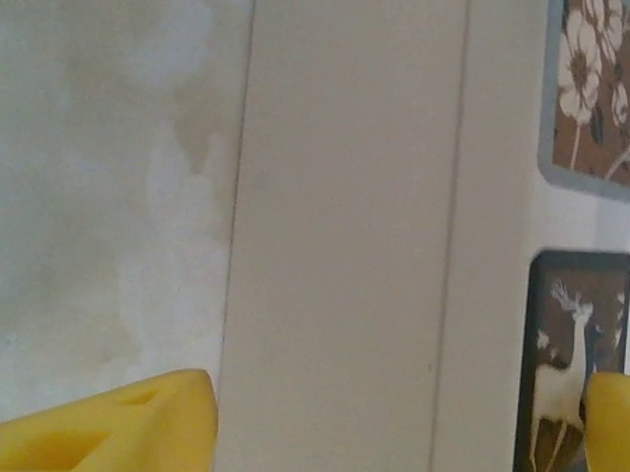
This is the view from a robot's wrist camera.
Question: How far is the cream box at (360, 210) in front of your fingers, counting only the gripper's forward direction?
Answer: approx. 2.0 cm

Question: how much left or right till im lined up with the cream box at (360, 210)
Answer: 0.7 cm left

